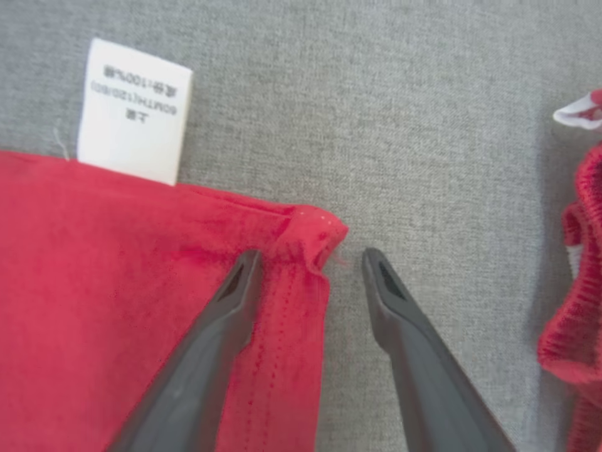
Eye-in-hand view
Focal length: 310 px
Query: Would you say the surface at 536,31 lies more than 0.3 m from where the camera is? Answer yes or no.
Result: no
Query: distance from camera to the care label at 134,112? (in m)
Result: 0.095
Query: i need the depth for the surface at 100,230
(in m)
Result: 0.097
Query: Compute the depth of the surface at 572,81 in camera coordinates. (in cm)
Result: 12.5
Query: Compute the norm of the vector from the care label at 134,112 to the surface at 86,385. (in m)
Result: 0.083
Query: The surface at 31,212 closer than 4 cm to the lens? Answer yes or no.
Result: no
